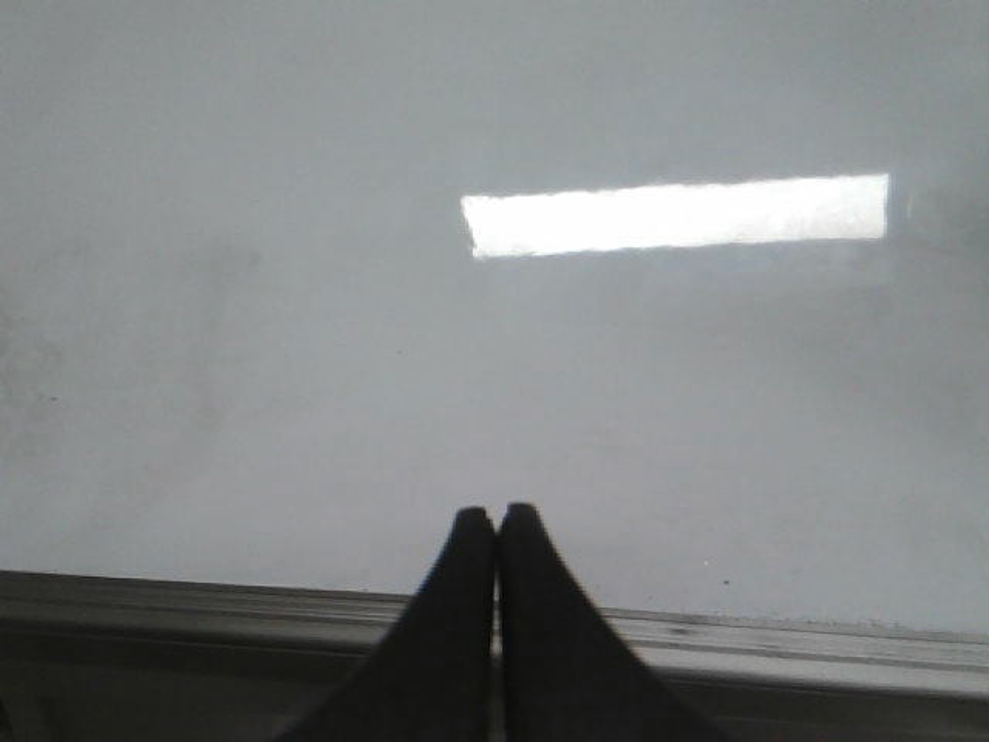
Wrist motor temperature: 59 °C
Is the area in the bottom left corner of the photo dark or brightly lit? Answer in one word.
Dark
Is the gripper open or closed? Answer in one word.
Closed
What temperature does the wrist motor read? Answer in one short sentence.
The wrist motor reads 59 °C.
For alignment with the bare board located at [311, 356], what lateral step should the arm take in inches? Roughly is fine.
3 in to the left.
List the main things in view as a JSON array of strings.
["white board", "metal rail", "dark gripper fingers", "bright light reflection"]
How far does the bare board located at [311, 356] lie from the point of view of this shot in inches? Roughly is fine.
Close to 12 in.
